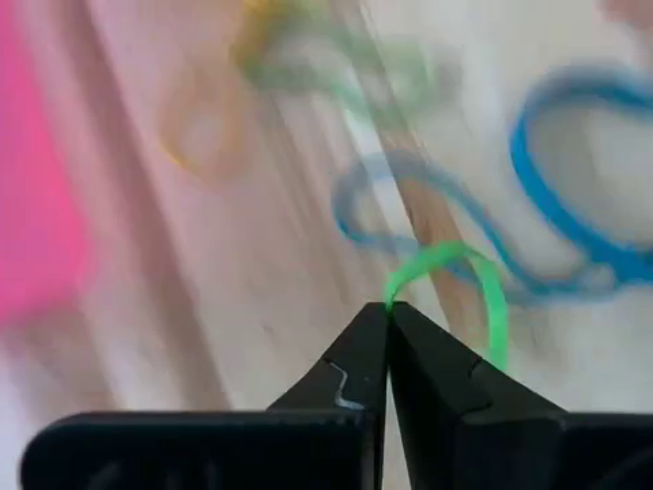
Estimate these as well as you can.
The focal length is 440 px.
Can you tell me which is farther away, the spot at <113, 425> or the spot at <340, 71>?
The spot at <340, 71>, it's more distant.
With the spot at <641, 396> as zero, what's the depth of the spot at <64, 51>?
1.5 inches more distance.
Would you say the spot at <497, 338> sits under 10 inches away from the camera?
Yes
The spot at <419, 60> and the spot at <57, 85>: how much farther off is the second one?
1.0 inches.
How far is the spot at <497, 338> located from the spot at <641, 396>?
Straight line: 2.1 inches.
Any idea how far the spot at <340, 71> is from the spot at <113, 425>?
It's about 6.1 inches.
